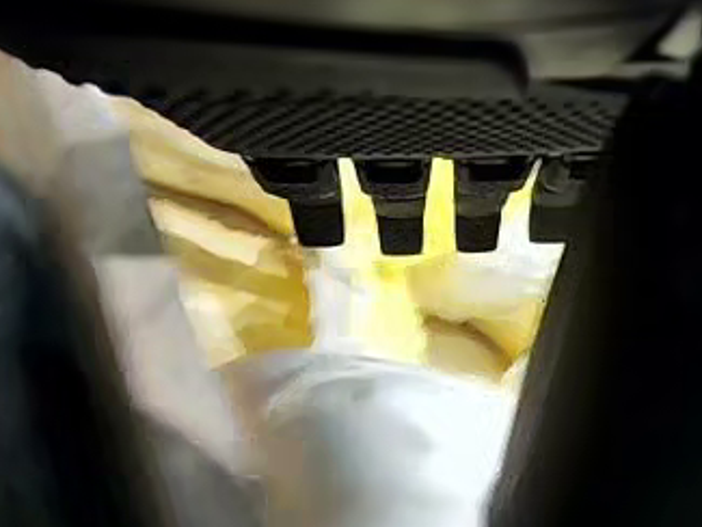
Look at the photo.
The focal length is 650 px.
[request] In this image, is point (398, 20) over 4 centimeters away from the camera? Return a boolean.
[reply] true
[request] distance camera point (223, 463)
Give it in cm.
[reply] 7.5 centimeters
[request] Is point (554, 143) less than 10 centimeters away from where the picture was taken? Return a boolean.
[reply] true
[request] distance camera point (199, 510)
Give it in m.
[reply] 0.069 meters
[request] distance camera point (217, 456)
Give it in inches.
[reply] 2.9 inches
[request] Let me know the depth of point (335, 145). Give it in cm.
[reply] 9.3 centimeters
